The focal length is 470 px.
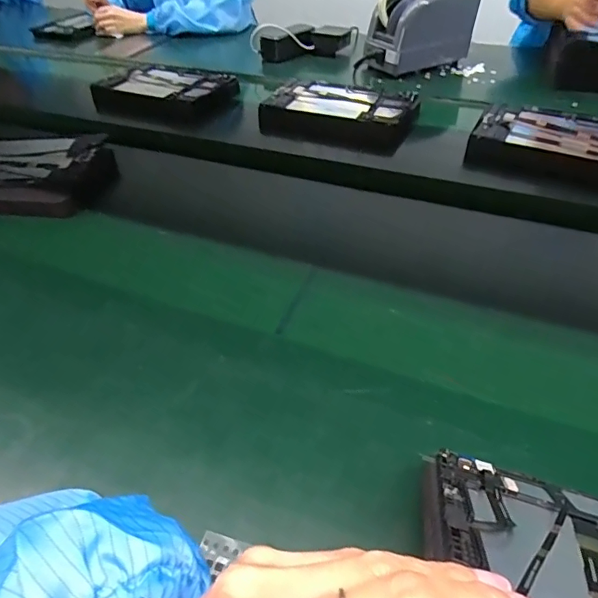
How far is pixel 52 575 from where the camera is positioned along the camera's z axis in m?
0.147

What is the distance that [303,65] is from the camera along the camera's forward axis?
103.0 cm

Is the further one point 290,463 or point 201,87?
point 201,87

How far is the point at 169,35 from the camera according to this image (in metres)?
1.149

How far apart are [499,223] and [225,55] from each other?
0.766 m

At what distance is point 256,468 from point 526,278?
90.8 centimetres

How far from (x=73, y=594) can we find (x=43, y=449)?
0.839 feet

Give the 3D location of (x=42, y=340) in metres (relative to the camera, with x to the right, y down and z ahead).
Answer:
(-0.264, 0.042, 0.479)

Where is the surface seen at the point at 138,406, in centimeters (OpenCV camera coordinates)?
(-13.3, 8.9, 38.6)

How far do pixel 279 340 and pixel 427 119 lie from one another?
0.679m

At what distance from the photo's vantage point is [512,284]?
105.8cm

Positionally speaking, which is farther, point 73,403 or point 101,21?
point 101,21

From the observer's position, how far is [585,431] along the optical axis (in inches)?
14.29

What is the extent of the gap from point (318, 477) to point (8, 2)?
5.785 ft

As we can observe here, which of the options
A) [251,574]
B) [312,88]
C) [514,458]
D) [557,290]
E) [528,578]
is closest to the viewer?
[251,574]

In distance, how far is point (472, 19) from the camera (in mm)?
912

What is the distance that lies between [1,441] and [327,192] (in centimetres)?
86.4

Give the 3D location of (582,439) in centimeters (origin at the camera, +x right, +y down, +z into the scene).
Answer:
(21.6, 10.7, 35.5)

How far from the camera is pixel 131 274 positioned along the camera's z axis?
0.582 m

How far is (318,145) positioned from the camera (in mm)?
796

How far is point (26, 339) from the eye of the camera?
0.476m

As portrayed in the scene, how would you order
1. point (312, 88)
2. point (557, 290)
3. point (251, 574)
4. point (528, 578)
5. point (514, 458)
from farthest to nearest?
point (557, 290) > point (312, 88) > point (514, 458) > point (528, 578) > point (251, 574)
